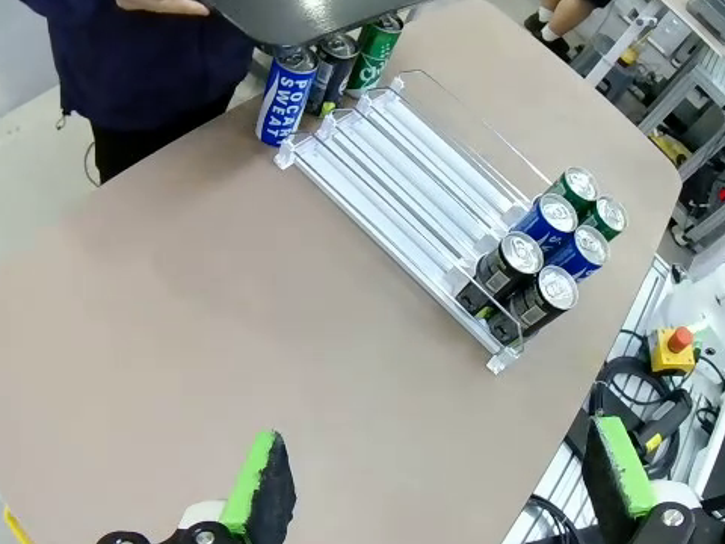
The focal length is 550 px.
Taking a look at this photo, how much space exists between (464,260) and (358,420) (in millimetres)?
254

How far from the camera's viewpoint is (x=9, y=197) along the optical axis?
4.756 ft

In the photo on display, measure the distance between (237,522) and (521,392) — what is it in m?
0.563

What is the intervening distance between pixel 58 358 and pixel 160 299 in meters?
0.125

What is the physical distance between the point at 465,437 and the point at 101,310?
412 mm

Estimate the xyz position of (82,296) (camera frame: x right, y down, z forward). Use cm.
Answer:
(-29.1, 2.4, 51.7)

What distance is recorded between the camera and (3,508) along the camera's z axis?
43.44 inches

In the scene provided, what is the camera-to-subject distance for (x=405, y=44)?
2.881ft

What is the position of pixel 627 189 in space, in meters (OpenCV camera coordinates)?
(0.475, -0.151, 0.899)

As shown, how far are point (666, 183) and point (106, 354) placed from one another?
1.007 metres

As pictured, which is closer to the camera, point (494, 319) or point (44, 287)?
point (44, 287)

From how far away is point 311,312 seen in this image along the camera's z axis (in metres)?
0.594

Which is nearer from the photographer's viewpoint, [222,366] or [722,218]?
[222,366]

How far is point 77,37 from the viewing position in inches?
23.08

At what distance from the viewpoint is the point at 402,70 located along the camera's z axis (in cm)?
84.1

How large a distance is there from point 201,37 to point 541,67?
66.9 centimetres

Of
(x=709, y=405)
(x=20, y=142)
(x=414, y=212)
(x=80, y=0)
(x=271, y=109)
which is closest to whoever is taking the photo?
(x=80, y=0)

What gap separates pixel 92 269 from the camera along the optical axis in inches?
21.06

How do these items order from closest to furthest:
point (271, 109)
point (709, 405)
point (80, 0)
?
point (80, 0) → point (271, 109) → point (709, 405)

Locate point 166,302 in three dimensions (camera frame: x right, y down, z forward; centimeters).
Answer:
(-20.4, 3.1, 54.5)

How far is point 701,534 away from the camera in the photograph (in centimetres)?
10.1

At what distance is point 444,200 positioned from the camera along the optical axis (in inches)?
28.51

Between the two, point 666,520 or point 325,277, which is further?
point 325,277
